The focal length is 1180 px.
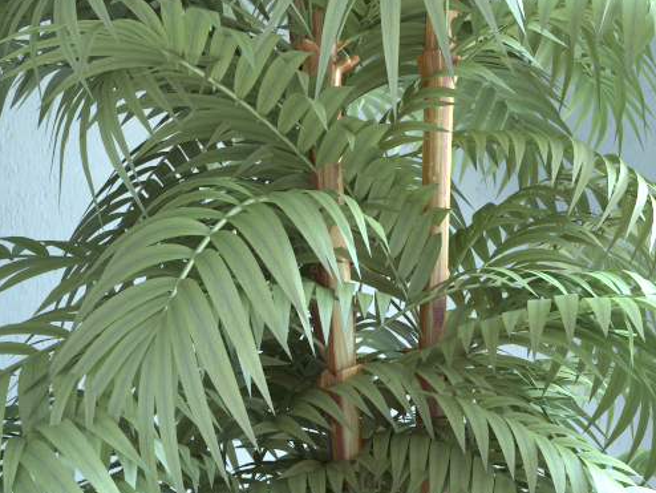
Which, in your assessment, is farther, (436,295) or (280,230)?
(436,295)

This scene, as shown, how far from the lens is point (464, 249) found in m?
1.08

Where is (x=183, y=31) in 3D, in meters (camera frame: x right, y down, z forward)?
(-0.09, -0.14, 0.77)

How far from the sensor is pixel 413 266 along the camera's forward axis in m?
0.96

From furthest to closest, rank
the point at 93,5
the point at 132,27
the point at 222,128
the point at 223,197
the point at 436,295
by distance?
the point at 436,295, the point at 222,128, the point at 223,197, the point at 132,27, the point at 93,5

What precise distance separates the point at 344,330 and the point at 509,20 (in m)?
0.28

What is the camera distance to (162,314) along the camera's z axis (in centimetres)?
72

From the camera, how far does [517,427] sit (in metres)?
0.84

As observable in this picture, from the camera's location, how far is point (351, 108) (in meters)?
1.43

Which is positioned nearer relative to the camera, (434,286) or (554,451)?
(554,451)

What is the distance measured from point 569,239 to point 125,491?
21.0 inches

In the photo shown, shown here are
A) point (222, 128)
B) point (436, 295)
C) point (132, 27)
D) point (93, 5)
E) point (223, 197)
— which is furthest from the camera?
point (436, 295)

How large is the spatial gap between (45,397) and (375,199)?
33 centimetres

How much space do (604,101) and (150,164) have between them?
3.24 feet

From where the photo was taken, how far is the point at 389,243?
0.96 metres

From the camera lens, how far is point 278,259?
0.73m

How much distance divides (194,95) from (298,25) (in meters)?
0.16

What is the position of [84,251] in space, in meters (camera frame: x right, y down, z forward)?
(-0.19, 0.00, 0.93)

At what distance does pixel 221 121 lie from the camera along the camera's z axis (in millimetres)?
893

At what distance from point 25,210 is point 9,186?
0.15 feet

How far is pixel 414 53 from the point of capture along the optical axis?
102 cm

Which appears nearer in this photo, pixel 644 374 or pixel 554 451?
pixel 554 451

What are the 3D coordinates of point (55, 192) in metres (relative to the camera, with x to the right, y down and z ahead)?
(-0.44, -0.09, 1.96)
